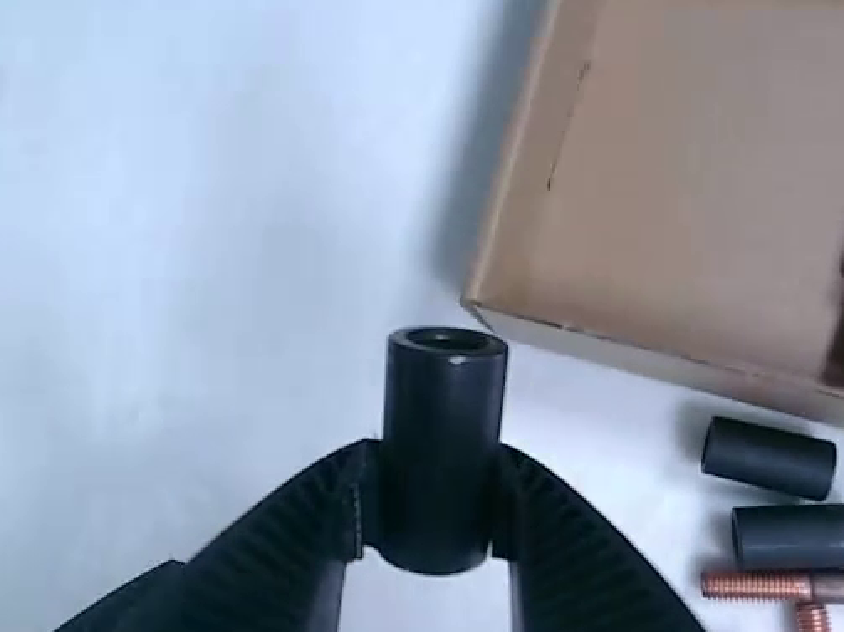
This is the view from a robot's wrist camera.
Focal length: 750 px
| true length of the black sleeve (centimetres) | 4 |
| estimated depth of the cardboard box (centimetres) | 19 |
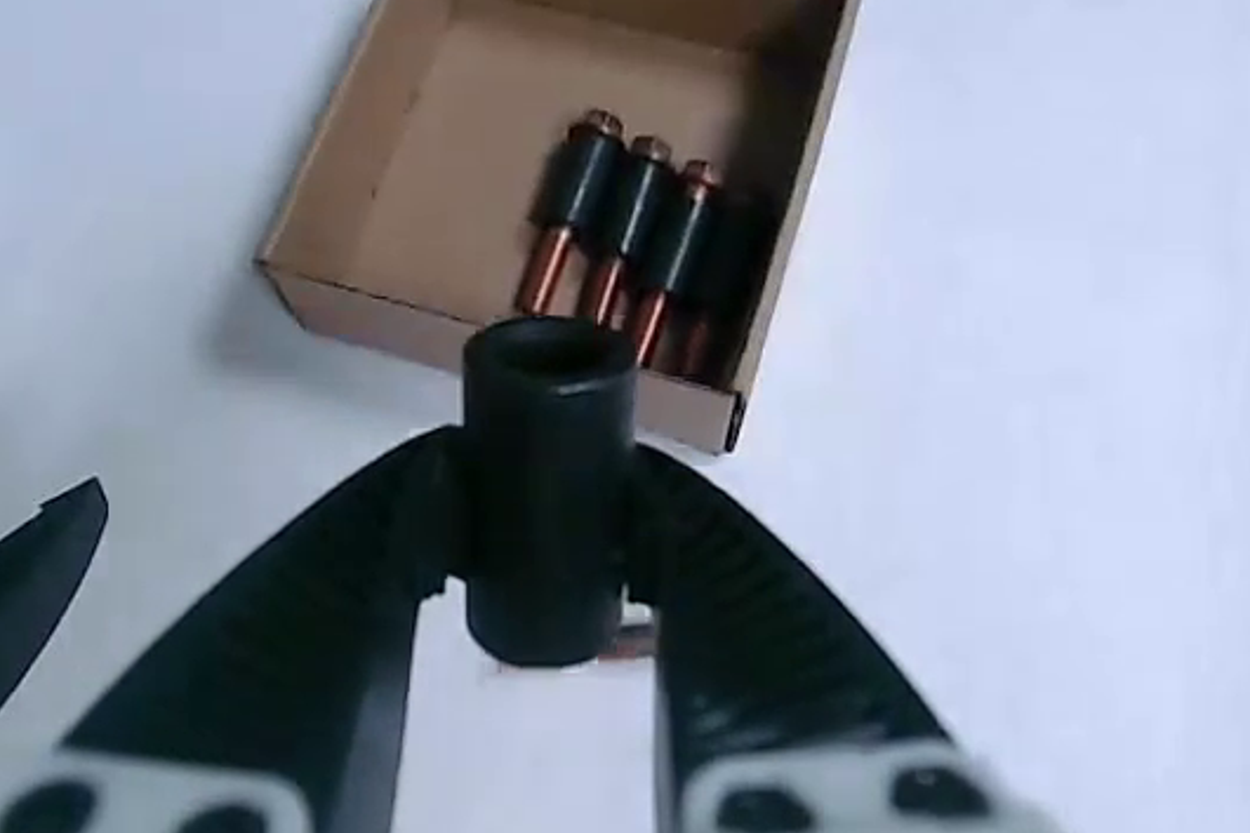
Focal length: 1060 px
| true length of the upright black sleeve (centimetres) | 4 |
| estimated depth of the upright black sleeve (centimetres) | 12 |
